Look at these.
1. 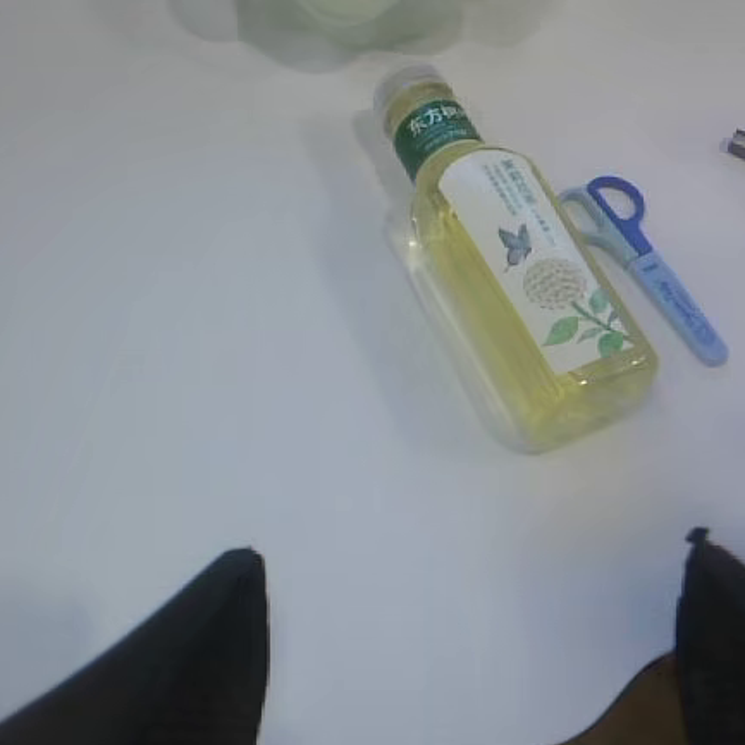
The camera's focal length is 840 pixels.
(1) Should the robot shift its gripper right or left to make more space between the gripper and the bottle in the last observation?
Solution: Left.
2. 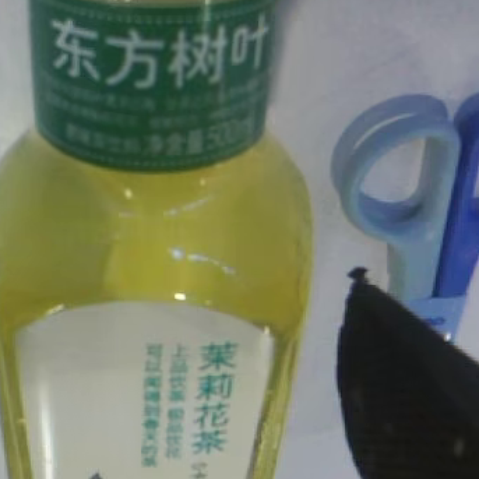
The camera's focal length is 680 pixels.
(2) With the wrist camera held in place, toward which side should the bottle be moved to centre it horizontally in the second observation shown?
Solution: Right.
